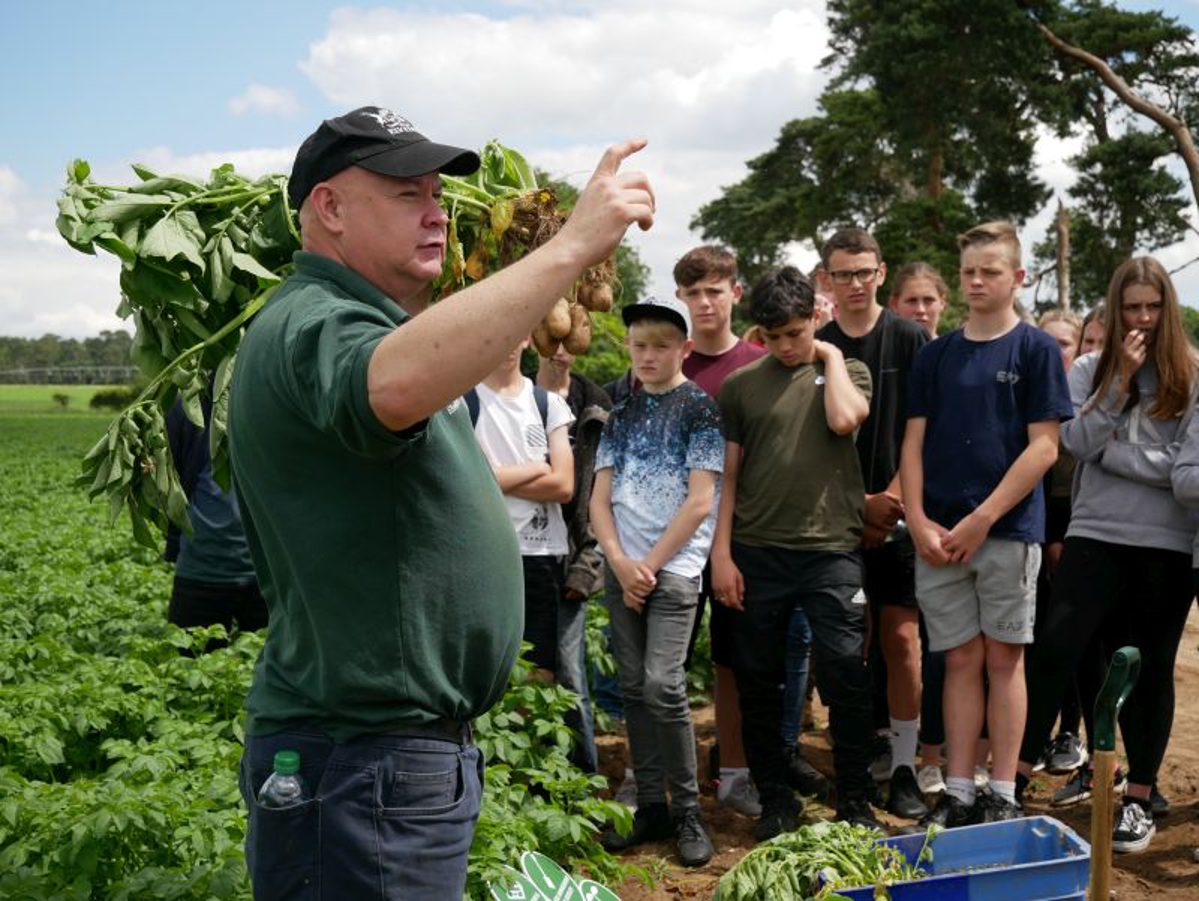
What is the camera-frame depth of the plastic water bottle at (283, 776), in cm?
223.8
